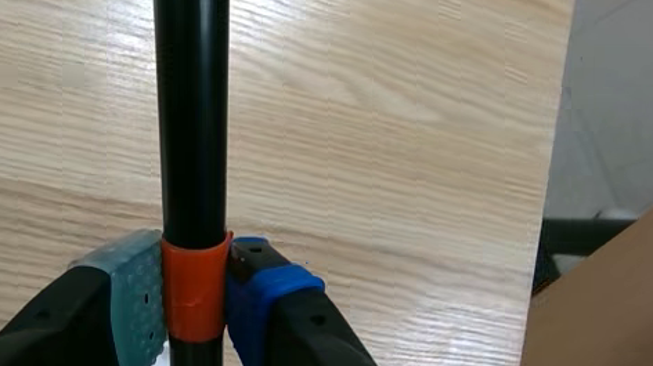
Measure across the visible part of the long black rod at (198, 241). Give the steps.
True span ≈ 1.4 cm
Edges: (162, 241), (228, 241)
Span in pixels = 228 − 162 = 66 px
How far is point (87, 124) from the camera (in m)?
0.267
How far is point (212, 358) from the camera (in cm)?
12.4
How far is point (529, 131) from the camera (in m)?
0.340
